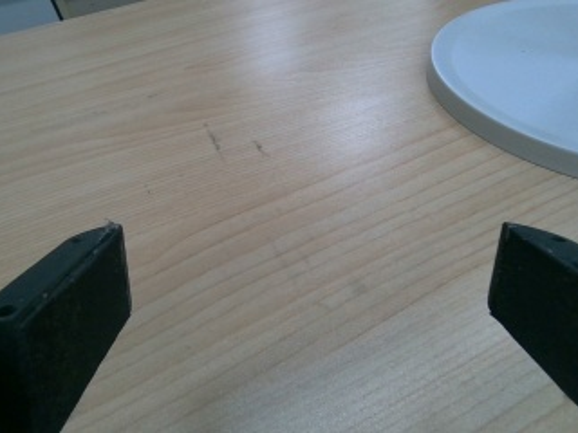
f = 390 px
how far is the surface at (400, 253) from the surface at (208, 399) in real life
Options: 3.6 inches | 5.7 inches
3.6 inches
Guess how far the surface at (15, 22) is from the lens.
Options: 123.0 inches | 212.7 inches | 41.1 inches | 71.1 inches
41.1 inches
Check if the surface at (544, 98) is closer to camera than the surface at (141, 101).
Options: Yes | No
Yes
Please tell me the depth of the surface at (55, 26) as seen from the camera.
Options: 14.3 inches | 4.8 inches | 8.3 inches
14.3 inches
